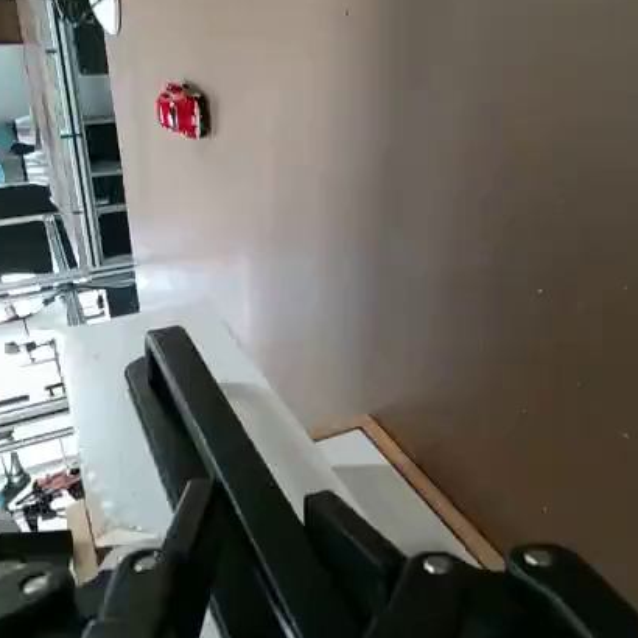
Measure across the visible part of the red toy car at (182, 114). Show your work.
Real span ≈ 5.7 cm
Edges: (182, 84), (182, 134)
Span in pixels = 134 - 84 = 50 px
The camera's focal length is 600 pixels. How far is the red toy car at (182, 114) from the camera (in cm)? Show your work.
Depth = focal length · real span / span in pixels = 600 · 5.7 / 50 = 68.4 cm
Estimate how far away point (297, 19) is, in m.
0.41
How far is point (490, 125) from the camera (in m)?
0.27
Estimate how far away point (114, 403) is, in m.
0.22
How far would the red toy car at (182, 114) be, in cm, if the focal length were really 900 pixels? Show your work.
Depth = focal length · real span / span in pixels = 900 · 5.7 / 50 = 102.6 cm
